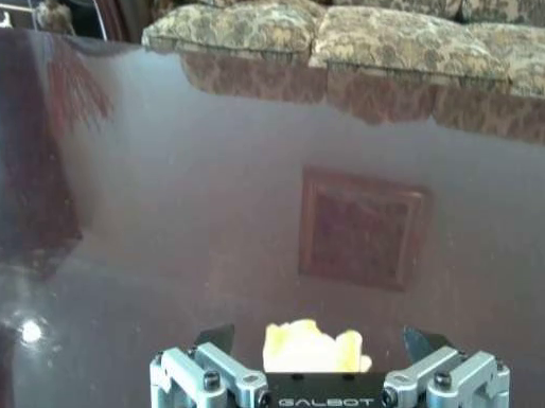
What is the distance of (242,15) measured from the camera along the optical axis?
3.636ft

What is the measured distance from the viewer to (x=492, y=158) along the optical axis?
1.367 ft

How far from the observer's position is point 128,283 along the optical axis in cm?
26.3

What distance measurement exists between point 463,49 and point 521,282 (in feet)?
2.85

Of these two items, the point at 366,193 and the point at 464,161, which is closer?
the point at 366,193

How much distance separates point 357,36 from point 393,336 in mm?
937

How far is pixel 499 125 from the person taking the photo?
1.606 ft

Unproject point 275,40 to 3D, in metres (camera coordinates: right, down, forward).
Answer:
(0.012, -0.361, 1.028)

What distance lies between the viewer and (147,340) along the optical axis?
230mm

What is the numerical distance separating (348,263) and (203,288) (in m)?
0.12

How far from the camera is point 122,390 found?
0.677ft

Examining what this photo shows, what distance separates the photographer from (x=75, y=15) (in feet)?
3.94

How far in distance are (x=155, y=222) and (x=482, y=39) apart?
1.28m

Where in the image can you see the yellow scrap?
[314, 349]

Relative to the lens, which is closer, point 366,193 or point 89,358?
point 89,358

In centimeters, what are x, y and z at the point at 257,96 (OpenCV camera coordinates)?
(-2.1, -12.3, 53.4)

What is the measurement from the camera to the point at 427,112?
0.51 m

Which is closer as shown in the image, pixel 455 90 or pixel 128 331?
pixel 128 331
